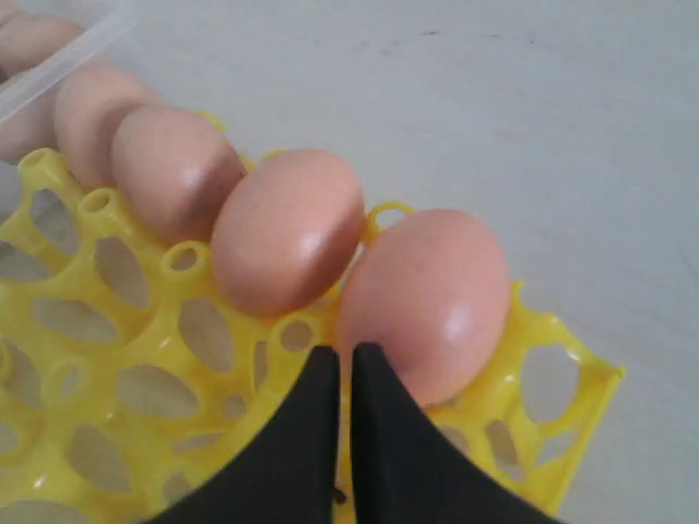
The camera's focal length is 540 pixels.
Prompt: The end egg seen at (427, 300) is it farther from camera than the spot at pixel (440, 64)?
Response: No.

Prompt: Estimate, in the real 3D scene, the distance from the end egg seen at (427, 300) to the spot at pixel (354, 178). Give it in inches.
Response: Close to 2 in.

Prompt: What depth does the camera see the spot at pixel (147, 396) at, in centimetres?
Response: Around 19 cm.

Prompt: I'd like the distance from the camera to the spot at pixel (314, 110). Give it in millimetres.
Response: Looks like 279 mm.

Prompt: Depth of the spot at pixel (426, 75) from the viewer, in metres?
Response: Its depth is about 0.28 m.

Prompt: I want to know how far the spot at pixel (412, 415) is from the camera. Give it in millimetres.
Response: 88 mm.

